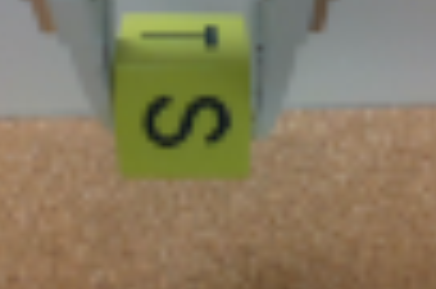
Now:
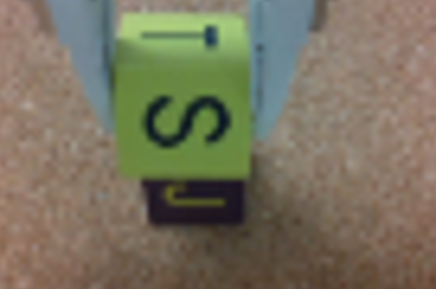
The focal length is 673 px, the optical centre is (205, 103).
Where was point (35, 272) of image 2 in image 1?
out of view
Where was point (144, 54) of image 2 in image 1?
moved
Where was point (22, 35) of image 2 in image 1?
out of view
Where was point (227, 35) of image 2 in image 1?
moved
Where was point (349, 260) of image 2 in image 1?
out of view
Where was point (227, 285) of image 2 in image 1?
out of view
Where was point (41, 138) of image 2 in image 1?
out of view
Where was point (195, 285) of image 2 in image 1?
out of view
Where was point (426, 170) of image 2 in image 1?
out of view
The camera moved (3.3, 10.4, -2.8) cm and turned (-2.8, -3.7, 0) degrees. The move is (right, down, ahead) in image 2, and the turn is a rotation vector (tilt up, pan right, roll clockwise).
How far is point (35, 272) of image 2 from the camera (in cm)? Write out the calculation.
Same point in image 1: out of view, so can't triangulate
Depth by eye: about 24.0 cm
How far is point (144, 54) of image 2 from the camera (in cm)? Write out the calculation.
Same point in image 1: it moved, so can't triangulate
Depth by eye: about 17.0 cm
